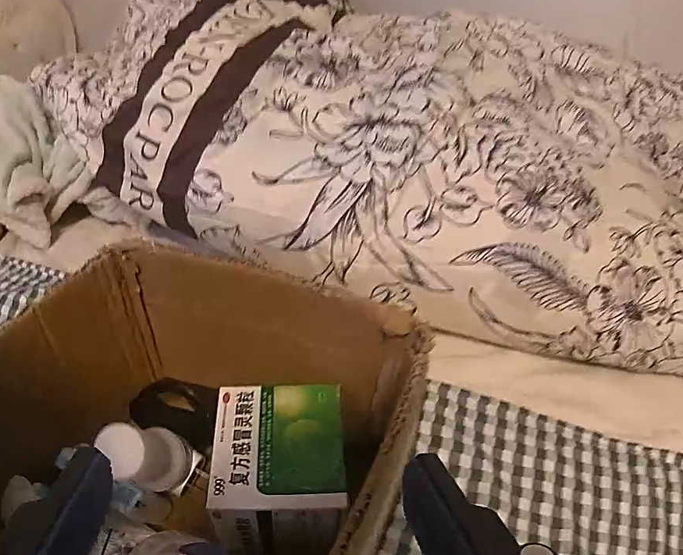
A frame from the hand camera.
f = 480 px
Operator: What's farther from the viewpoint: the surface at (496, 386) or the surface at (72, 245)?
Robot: surface at (72, 245)
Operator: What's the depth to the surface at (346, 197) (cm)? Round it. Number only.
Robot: 43
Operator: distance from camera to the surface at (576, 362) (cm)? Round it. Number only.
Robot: 44
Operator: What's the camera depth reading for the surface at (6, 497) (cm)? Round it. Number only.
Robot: 23
